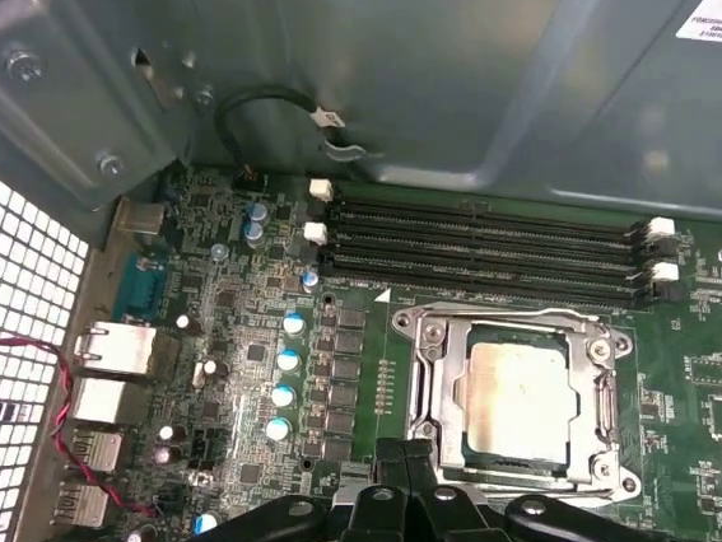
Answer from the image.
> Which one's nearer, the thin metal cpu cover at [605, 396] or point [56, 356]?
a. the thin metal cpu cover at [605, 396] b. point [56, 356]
b
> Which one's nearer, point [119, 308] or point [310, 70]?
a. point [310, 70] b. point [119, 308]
a
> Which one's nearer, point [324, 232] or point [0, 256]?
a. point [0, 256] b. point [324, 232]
a
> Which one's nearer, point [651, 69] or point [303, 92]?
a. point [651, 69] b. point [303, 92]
a
